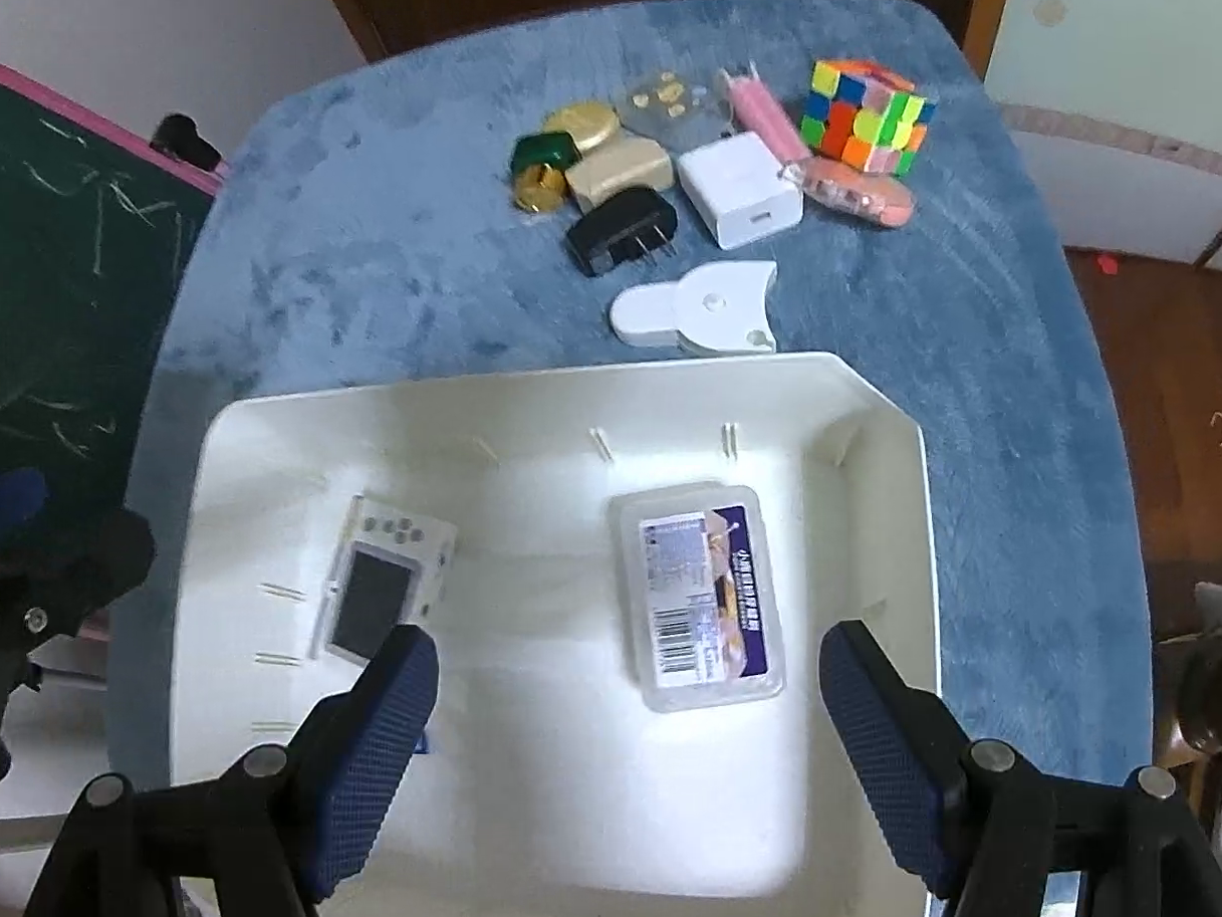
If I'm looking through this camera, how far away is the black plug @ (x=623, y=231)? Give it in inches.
12.6 in
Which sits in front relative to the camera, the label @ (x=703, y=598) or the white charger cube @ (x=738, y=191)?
The label
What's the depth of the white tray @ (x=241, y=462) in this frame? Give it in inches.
10.7 in
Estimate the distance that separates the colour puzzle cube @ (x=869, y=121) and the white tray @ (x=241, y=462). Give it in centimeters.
38.1 cm
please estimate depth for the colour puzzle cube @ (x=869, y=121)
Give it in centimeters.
28.8 cm
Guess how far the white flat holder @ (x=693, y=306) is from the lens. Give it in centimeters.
30.3 cm
